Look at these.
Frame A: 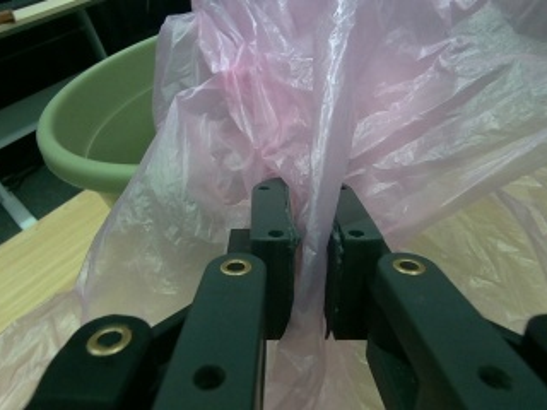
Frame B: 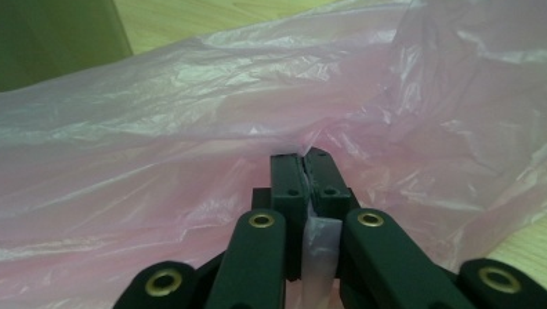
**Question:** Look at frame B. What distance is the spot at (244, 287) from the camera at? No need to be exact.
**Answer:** 0.05 m

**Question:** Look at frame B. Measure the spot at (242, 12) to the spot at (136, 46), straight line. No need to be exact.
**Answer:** 0.08 m

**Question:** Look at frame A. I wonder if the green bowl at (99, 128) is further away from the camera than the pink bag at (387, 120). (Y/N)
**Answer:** Y

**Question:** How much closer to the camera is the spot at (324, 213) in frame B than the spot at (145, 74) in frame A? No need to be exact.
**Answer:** 0.19 m

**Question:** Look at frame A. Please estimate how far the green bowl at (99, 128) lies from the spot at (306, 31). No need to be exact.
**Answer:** 0.17 m

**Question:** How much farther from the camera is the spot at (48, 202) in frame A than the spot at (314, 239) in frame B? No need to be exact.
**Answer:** 1.64 m

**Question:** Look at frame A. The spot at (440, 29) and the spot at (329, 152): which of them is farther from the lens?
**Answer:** the spot at (440, 29)

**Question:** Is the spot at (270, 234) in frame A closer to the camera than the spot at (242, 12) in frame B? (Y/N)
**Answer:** Y

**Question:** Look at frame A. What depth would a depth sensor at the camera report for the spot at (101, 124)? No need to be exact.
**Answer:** 0.24 m

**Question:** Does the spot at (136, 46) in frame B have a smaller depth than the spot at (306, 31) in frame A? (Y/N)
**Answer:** N

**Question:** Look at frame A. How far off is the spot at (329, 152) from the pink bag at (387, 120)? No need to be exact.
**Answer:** 0.03 m

